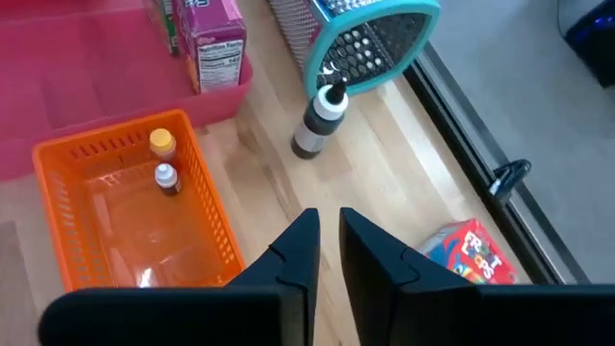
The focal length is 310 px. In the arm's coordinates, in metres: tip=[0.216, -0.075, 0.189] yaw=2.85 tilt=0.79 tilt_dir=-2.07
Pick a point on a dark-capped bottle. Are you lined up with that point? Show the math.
Dark-capped bottle: at (317, 125)
Spot straight below the gripper: (273, 274)
Offset right in the picture ≈ 0.027 m
Offset up in the picture ≈ 0.122 m
Picture right, in the arm's axes = (cos(yaw), sin(yaw)) = (cos(2.85), sin(2.85)) = (-0.958, 0.287)
Picture up, in the arm's axes = (-sin(yaw), cos(yaw)) = (-0.287, -0.958)
Move = offset right · picture right + offset up · picture up = 0.027 · (-0.958, 0.287) + 0.122 · (-0.287, -0.958) = (-0.061, -0.109) m
Target = tip + move = (0.216, -0.075) + (-0.061, -0.109) = (0.155, -0.184) m
Length of the move = √((-0.061)² + (-0.109)²) = 0.125 m
Lined up (within 0.02 m)? 0.125 ≥ 0.02, so no
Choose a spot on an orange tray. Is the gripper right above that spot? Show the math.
Orange tray: at (61, 182)
Spot straight below the gripper: (273, 274)
Offset right in the picture ≈ -0.172 m
Offset up in the picture ≈ 0.059 m
Picture right, in the arm's axes = (cos(yaw), sin(yaw)) = (cos(2.85), sin(2.85)) = (-0.958, 0.287)
Picture up, in the arm's axes = (-sin(yaw), cos(yaw)) = (-0.287, -0.958)
Move = offset right · picture right + offset up · picture up = -0.172 · (-0.958, 0.287) + 0.059 · (-0.287, -0.958) = (0.148, -0.106) m
Target = tip + move = (0.216, -0.075) + (0.148, -0.106) = (0.364, -0.181) m
Length of the move = √(0.148² + (-0.106)²) = 0.182 m
Lined up (within 0.02 m)? 0.182 ≥ 0.02, so no
